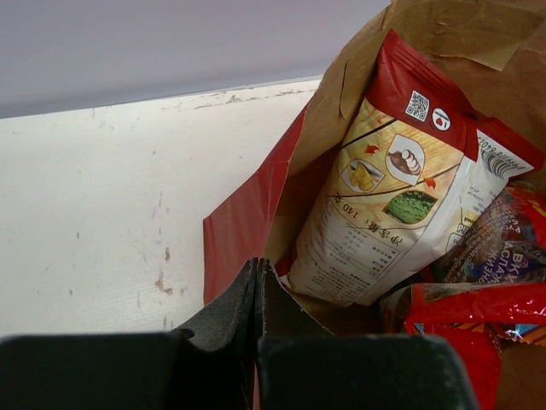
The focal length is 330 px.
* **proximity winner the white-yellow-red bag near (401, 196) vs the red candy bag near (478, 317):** the red candy bag
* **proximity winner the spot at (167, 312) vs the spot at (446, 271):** the spot at (446, 271)
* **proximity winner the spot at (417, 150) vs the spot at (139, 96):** the spot at (417, 150)
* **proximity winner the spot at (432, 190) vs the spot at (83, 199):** the spot at (432, 190)
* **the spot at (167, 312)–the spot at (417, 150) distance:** 11.6 inches
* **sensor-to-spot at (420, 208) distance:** 8.5 inches
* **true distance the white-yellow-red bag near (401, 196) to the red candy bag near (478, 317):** 3.2 inches
